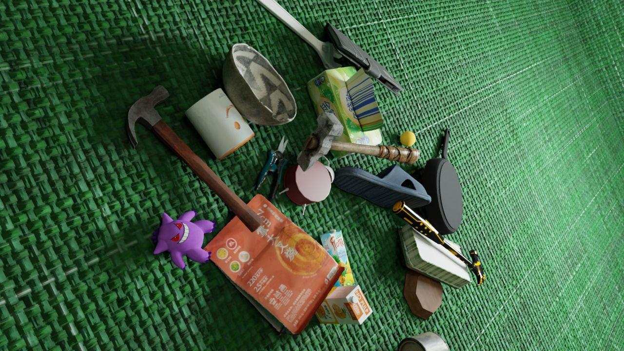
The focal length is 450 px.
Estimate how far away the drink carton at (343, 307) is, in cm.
85.6
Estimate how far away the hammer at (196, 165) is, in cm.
78.4
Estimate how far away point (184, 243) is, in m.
0.71
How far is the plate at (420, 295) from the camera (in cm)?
108.7
